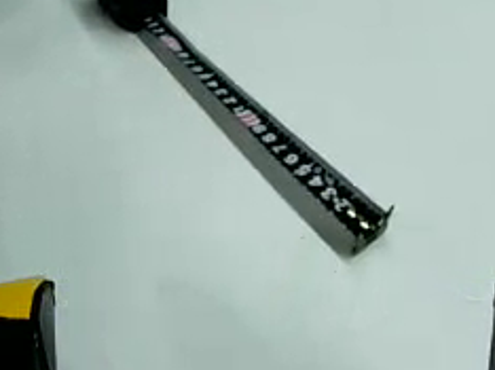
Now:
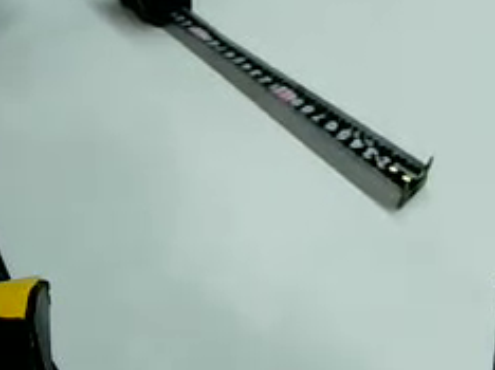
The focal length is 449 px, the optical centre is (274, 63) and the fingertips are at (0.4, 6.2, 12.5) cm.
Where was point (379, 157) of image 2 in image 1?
[338, 199]
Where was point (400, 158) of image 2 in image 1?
[359, 202]
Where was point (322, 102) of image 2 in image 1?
[285, 131]
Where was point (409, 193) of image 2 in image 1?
[364, 242]
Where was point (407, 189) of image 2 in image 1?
[362, 238]
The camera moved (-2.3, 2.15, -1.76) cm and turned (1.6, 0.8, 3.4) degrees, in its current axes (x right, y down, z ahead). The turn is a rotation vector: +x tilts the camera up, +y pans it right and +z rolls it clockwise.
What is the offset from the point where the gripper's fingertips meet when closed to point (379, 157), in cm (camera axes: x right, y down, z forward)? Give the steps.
In image 1: (338, 199)
Lens distortion: small
Corrected for the turn = (338, 199) rotated by (-1.6, -0.8, -3.4) degrees = (341, 209)
Parallax in y = 209 - 157 = 52 px
Pixels from centre = 209 - 63 = 146 px
Depth = (focal length * move down - pixels from centre * move ahead) / parallax = (449 * 2.15 - 146 * (-1.76)) / 52 = (965.35 - (-256.96)) / 52 = 1222.31 / 52 = 23.5 cm
Right of the camera ≈ 5.7 cm
Down from the camera ≈ 5.1 cm
Offset = (right, down, depth) - fingertips = (5.7, 5.1, 23.5) - (0.4, 6.2, 12.5) = (5.3, -1.1, 11.0) cm
Between the fingers? no
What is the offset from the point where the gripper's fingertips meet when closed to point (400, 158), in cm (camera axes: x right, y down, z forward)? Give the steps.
In image 1: (359, 202)
Lens distortion: small
Corrected for the turn = (359, 202) rotated by (-1.6, -0.8, -3.4) degrees = (362, 210)
Parallax in y = 210 - 158 = 52 px
Pixels from centre = 210 - 63 = 147 px
Depth = (focal length * move down - pixels from centre * move ahead) / parallax = (449 * 2.15 - 147 * (-1.76)) / 52 = (965.35 - (-258.72)) / 52 = 1224.07 / 52 = 23.5 cm
Right of the camera ≈ 6.9 cm
Down from the camera ≈ 5.2 cm
Offset = (right, down, depth) - fingertips = (6.9, 5.2, 23.5) - (0.4, 6.2, 12.5) = (6.5, -1.0, 11.0) cm
Between the fingers? no
